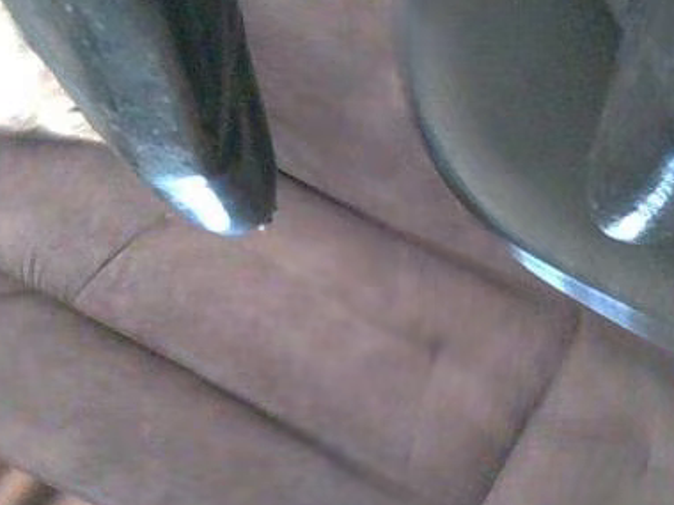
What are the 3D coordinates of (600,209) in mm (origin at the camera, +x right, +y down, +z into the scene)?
(38, -6, 100)

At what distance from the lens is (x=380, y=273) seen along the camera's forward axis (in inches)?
30.12

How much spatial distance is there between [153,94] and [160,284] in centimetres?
77.0

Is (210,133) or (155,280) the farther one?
(155,280)

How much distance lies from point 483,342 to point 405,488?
177 millimetres

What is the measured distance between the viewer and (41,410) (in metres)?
0.80

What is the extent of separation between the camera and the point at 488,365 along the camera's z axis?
73.0 cm

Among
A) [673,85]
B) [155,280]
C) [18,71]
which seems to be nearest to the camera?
[673,85]

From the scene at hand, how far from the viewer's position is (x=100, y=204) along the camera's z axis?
833mm

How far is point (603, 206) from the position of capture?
9.7 cm

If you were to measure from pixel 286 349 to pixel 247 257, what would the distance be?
0.366ft

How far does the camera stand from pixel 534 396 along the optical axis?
0.71 meters

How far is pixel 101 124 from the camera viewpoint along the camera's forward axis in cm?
7.3

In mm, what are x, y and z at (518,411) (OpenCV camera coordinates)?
(190, 167, 719)

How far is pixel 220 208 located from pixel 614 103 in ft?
0.17

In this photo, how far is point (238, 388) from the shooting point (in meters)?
0.79

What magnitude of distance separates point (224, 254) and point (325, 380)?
181 mm

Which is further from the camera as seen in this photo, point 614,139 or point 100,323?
point 100,323

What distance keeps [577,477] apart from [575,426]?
0.05 meters

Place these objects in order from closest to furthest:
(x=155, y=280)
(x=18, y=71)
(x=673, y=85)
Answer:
(x=673, y=85) < (x=18, y=71) < (x=155, y=280)

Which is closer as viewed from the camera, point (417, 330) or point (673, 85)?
point (673, 85)

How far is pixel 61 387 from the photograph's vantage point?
80.5cm

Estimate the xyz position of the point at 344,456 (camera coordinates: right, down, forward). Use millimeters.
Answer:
(9, 220, 756)
